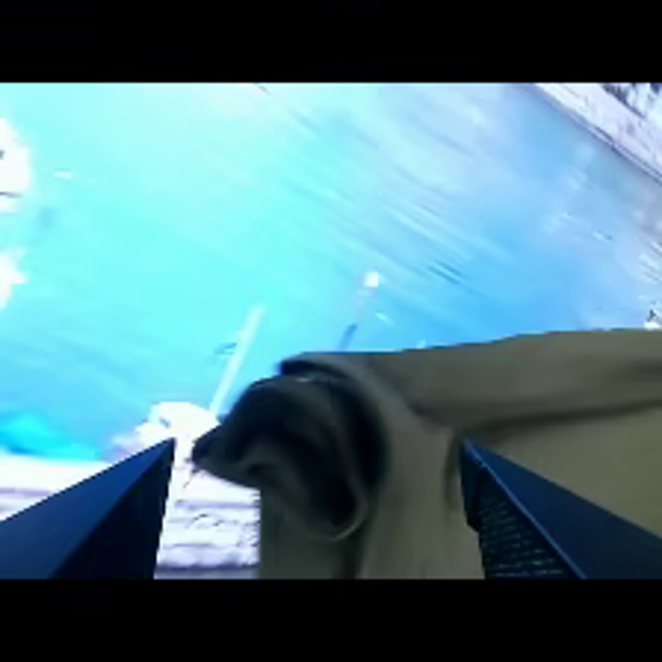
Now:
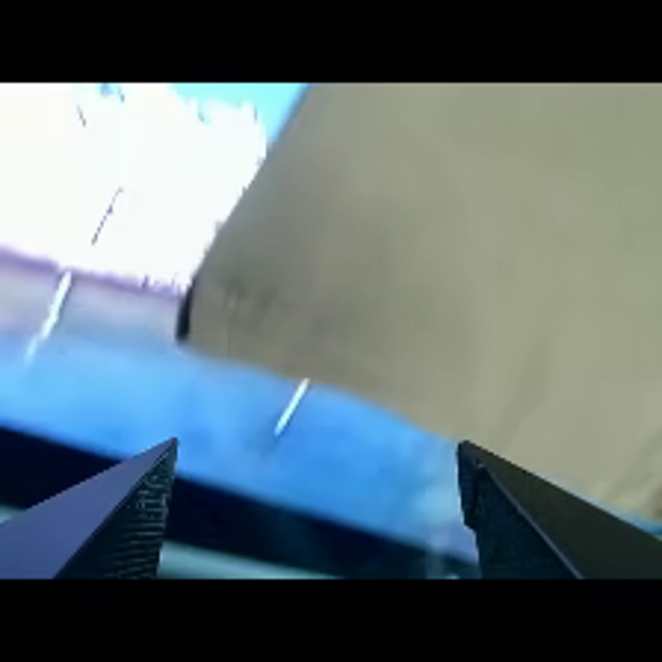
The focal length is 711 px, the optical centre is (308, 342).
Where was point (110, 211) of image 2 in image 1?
out of view
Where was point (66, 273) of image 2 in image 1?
out of view
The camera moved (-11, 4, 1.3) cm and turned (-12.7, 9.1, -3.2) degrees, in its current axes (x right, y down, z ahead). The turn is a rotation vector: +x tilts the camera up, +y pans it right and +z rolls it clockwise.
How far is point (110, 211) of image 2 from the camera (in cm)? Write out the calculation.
Match in image 1: out of view, so can't triangulate
Estimated depth ~ 23.8 cm
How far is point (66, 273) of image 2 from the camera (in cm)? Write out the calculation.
Match in image 1: out of view, so can't triangulate
Estimated depth ~ 23.9 cm
